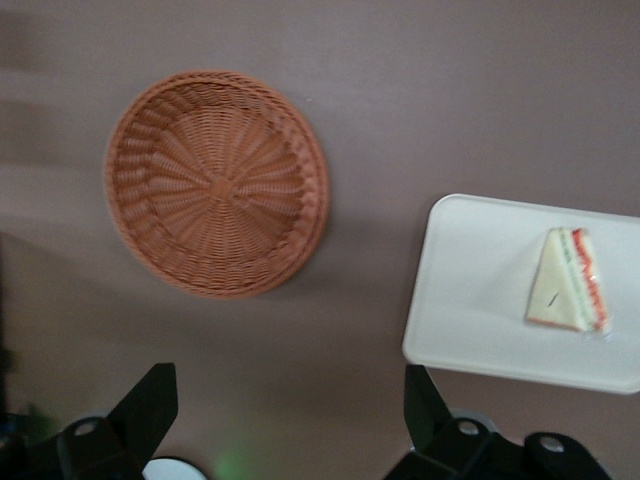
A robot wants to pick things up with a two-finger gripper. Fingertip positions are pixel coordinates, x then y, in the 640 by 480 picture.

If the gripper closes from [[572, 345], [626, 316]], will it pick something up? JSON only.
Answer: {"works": false, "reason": "off_balance"}

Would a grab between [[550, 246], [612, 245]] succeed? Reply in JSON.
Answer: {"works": false, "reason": "misses"}

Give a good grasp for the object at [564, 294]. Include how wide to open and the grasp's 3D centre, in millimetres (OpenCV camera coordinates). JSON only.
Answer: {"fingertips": [[554, 314], [609, 285]], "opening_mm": 80, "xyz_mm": [362, 77, 539]}

